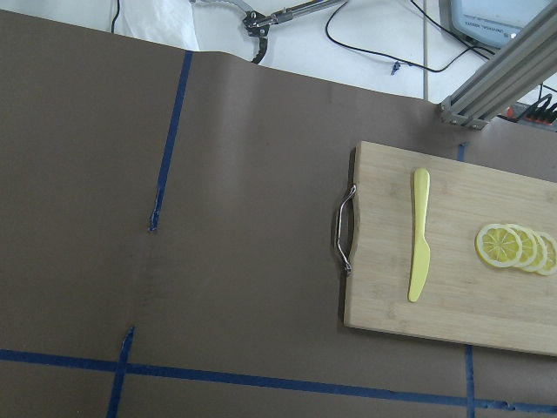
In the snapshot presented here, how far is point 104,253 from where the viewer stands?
0.449 meters

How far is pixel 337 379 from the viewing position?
0.460 metres

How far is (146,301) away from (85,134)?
213mm

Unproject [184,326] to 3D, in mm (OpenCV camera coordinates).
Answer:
(-104, 127, 444)

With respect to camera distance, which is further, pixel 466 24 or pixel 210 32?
pixel 466 24

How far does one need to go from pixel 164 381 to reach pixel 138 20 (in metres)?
0.546

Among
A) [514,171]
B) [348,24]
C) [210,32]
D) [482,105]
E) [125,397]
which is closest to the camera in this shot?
[125,397]

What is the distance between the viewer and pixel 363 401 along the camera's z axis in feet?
1.504

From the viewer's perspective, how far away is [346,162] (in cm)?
54.5

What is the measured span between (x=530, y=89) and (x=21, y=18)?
65.2 centimetres

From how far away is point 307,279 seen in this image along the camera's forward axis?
1.598 feet

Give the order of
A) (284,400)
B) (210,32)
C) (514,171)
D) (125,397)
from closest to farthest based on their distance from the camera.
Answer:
(125,397) < (284,400) < (514,171) < (210,32)

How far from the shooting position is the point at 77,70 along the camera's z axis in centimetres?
50.6

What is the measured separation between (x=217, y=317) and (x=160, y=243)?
10.6 cm

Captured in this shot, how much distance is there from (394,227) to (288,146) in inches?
6.78

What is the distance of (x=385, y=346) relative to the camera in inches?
18.99

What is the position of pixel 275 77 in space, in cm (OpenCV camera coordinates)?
(-0.5, -18.6, 56.2)

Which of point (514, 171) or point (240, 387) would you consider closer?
point (240, 387)

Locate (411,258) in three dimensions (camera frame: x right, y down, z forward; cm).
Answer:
(16.5, 5.9, 50.6)

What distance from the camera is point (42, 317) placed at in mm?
419

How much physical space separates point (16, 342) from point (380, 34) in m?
0.748

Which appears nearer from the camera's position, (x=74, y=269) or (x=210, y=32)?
(x=74, y=269)

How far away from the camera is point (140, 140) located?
1.626 feet
